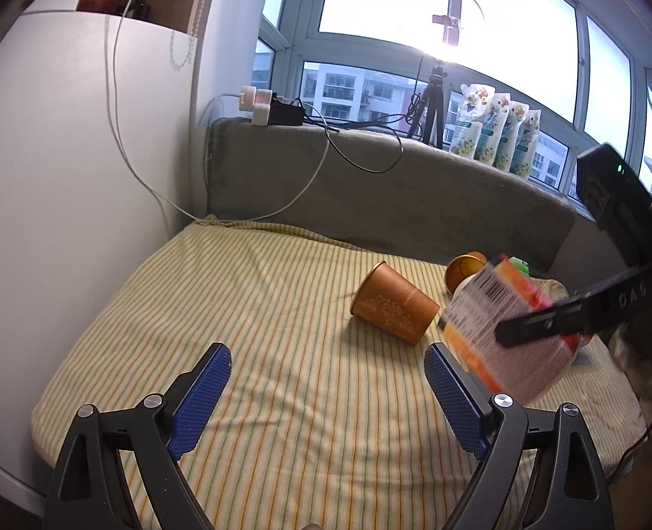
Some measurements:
The range from the camera to point (277, 114) is 42.7cm.
Seen from the camera, point (408, 369) lies at a depth of 25.2cm.
Going straight from point (135, 369) to point (144, 189) covers 30.4cm.
The distance from the camera to point (150, 383) is 18.8cm.
